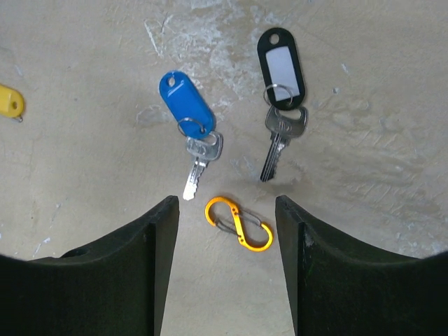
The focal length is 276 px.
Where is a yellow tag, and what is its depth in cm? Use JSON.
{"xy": [8, 101], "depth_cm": 21.2}
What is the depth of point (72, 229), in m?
0.23
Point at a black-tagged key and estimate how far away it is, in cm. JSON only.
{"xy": [281, 67], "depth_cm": 16.2}
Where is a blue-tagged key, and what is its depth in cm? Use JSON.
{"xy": [185, 104], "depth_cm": 17.9}
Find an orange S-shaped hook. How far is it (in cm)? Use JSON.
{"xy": [238, 222], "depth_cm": 18.8}
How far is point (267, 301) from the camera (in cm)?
20.0
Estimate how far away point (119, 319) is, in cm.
7.2
